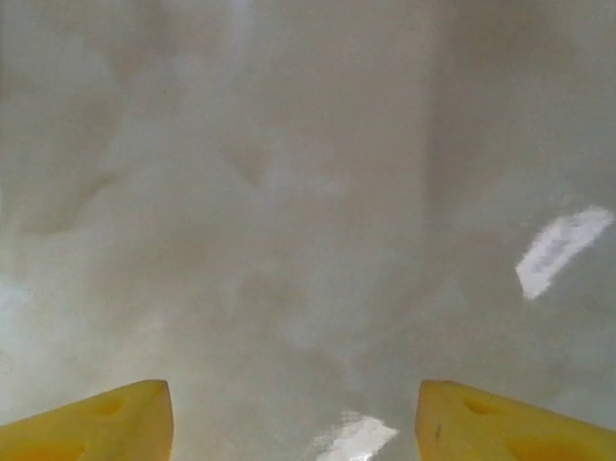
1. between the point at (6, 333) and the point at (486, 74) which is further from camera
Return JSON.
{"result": "point at (6, 333)"}
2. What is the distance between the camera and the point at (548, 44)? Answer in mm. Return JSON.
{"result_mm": 88}
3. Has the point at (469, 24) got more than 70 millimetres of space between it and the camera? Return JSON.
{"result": true}
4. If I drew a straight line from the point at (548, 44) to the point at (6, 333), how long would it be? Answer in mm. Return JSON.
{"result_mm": 119}
